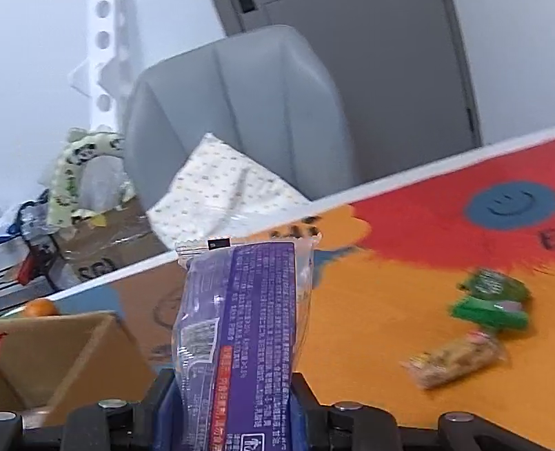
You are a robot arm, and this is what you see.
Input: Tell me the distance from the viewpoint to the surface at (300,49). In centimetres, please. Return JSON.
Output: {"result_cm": 101.2}
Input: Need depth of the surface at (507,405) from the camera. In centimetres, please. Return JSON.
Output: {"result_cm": 27.1}
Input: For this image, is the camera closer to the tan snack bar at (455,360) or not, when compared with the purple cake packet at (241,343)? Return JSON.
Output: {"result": false}
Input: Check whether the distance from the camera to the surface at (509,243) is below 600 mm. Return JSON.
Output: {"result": true}
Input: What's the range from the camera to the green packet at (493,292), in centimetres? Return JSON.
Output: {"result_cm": 31.3}
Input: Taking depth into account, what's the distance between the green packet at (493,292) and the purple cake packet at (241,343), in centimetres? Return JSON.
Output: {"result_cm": 22.8}
